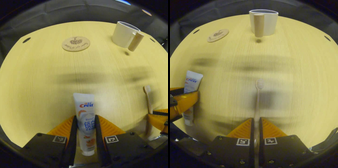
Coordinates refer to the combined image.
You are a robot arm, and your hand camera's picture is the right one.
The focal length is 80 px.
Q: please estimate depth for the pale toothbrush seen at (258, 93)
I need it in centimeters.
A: 14.7cm.
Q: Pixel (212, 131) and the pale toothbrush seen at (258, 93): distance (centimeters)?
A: 16.8cm.
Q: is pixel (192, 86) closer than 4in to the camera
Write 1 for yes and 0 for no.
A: 0
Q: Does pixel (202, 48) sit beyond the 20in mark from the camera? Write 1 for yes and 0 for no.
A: 0
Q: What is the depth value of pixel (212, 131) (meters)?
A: 0.132m.
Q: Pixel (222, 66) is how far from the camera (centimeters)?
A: 16.6cm.
